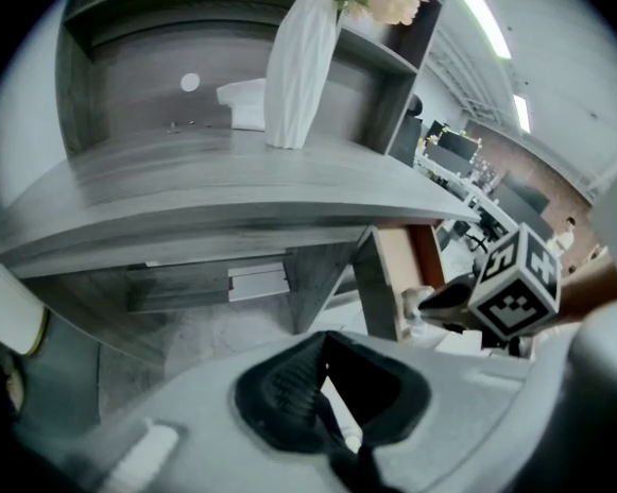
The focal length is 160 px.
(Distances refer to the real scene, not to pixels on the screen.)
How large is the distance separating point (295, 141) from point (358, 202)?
14.2cm

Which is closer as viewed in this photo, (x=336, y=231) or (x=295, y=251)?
(x=336, y=231)

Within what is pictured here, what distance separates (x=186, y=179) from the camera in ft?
0.316

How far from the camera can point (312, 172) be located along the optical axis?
0.142 m

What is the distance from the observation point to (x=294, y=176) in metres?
0.127

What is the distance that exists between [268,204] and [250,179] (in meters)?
0.034

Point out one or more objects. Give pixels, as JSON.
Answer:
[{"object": "white vase", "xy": [302, 68]}]

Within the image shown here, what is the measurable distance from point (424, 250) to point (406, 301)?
15.7cm

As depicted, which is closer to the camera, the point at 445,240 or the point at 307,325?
the point at 307,325

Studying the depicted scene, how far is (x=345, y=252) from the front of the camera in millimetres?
269

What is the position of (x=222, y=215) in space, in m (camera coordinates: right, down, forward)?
(-0.050, -0.018, 0.087)

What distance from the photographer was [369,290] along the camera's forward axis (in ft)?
0.791

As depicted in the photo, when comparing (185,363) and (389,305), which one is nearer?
(389,305)

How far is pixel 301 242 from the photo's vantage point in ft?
0.626

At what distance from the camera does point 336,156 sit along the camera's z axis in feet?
0.715

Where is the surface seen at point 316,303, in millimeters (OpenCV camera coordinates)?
(22, 150, 406)

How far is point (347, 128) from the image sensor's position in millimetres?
450

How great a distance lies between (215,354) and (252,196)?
2.448ft
